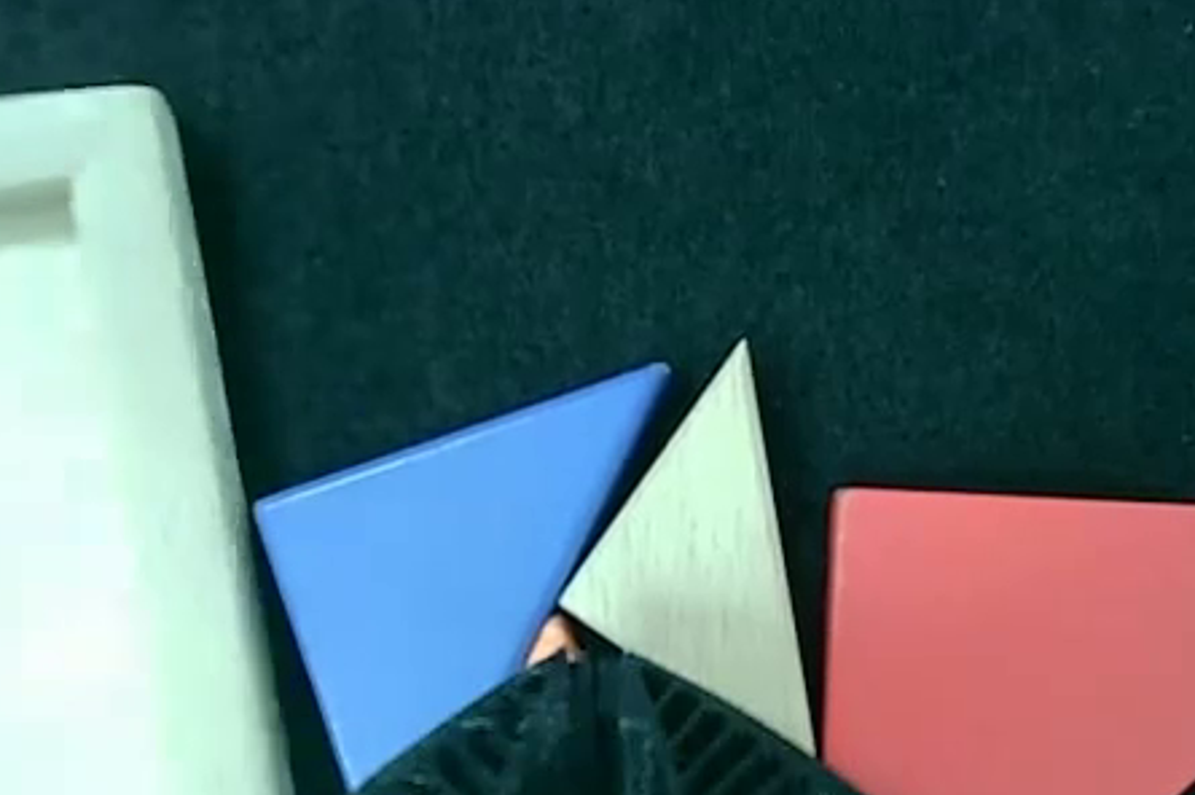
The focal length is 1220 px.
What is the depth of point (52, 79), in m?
0.141
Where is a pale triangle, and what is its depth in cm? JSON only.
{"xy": [704, 573], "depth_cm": 13.2}
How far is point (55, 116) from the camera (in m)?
0.134
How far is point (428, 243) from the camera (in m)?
0.140
